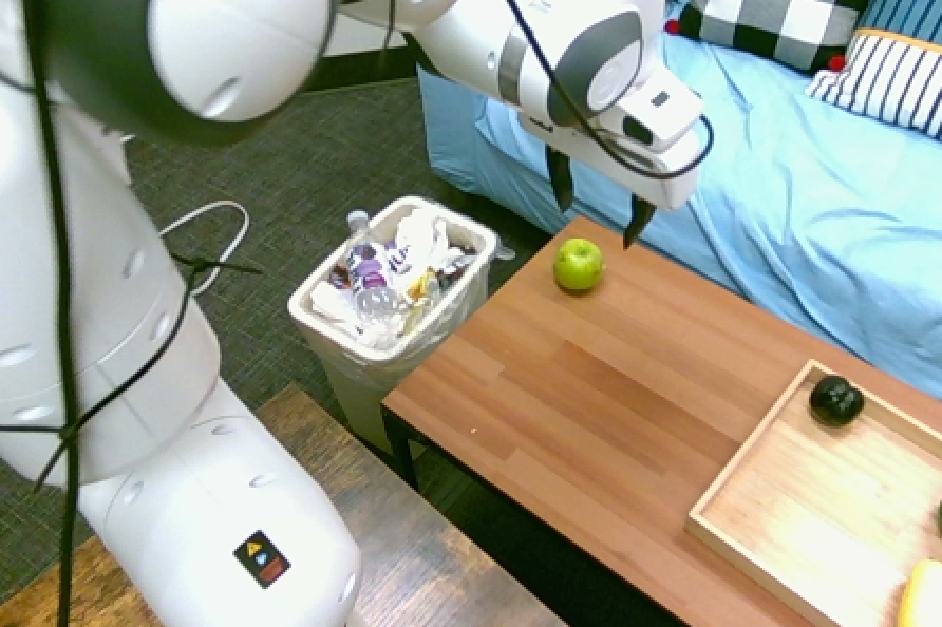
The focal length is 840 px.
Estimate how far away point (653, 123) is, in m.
0.732
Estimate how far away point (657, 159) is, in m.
0.768
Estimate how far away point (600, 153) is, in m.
0.823
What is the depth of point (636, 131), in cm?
74.5
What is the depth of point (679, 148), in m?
0.753
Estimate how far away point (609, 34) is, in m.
0.633
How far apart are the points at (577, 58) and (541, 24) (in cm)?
3.9
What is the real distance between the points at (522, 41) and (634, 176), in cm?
22.1
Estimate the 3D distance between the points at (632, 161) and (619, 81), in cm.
13.9
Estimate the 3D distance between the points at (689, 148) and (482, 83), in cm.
20.6
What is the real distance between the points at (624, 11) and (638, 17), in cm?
1.7
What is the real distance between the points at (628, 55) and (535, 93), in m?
0.081
